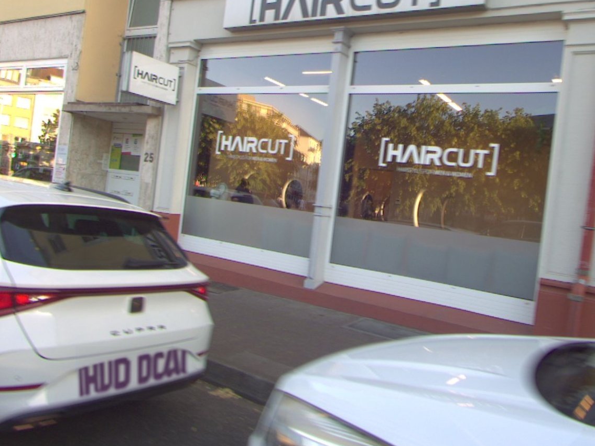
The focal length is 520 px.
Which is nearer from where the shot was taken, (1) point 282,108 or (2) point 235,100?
(2) point 235,100

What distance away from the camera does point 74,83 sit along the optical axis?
407 inches

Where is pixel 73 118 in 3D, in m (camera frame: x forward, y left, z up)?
(10.33, 4.30, 1.94)

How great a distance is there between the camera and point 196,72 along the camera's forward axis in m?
8.77

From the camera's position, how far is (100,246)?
3125 mm

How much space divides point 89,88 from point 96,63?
0.50m

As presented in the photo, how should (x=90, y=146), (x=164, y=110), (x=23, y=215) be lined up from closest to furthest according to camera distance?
(x=23, y=215) < (x=164, y=110) < (x=90, y=146)

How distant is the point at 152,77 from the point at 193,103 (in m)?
0.78

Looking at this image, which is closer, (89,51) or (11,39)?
(89,51)

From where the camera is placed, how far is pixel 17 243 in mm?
2724

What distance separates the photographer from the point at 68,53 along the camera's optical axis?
1048cm

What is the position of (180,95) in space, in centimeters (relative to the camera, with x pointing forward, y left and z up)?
(869, 193, 203)

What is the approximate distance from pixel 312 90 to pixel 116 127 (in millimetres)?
5274

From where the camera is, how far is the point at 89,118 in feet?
34.8

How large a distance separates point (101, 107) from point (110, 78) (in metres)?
1.63

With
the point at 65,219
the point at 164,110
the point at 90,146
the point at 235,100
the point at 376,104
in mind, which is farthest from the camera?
the point at 376,104

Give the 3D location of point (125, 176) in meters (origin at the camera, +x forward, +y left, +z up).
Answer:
(10.74, 3.46, 0.90)

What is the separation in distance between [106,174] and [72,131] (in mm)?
1079

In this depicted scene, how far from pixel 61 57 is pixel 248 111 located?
12.4ft

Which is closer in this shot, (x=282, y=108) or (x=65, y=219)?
(x=65, y=219)

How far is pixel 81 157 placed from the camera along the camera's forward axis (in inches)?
415

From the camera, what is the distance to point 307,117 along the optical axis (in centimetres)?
1215

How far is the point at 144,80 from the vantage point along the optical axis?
806 cm
